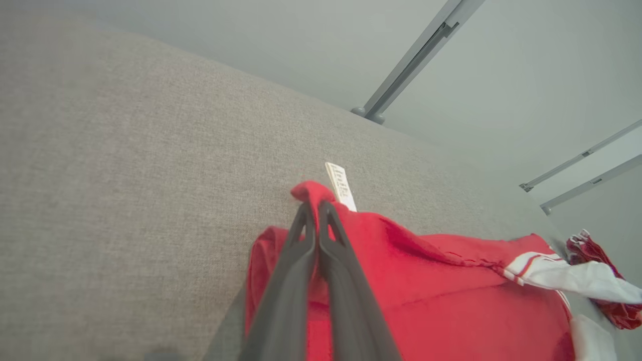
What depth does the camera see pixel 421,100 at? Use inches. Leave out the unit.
27.1
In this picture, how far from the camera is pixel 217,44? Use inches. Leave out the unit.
18.3
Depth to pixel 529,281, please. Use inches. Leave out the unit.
10.0
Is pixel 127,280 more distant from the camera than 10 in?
Nope
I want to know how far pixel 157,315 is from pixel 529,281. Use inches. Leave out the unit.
13.2
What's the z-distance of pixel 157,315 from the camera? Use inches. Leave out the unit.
4.2
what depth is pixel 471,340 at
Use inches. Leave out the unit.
7.5
